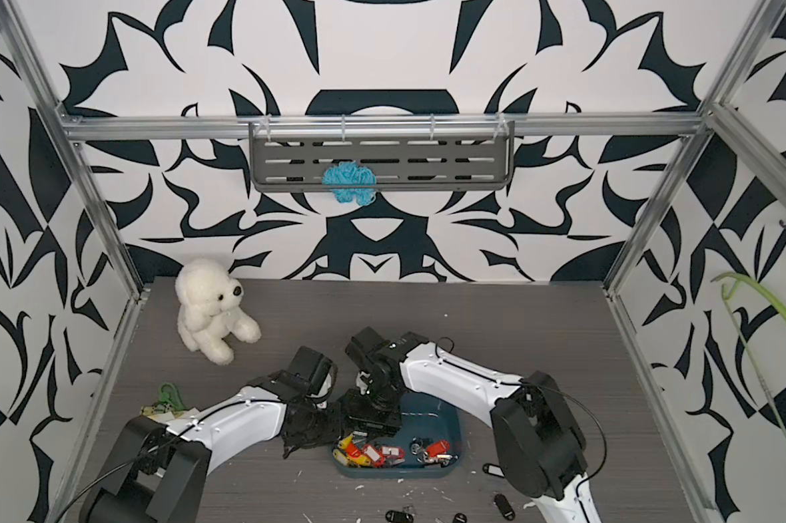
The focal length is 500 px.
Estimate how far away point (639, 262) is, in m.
1.182
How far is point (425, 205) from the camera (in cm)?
111.0
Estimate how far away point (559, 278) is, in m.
1.255
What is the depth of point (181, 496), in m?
0.470
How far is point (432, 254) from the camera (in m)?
1.205
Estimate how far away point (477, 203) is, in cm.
110.5
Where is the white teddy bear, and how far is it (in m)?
(209, 298), 0.955 m
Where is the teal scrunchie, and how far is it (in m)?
(350, 174), 0.924 m
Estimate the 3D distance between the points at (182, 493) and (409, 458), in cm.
54.6
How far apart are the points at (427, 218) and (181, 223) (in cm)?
55.1
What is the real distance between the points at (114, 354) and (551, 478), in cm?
97.5
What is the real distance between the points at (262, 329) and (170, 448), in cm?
62.2
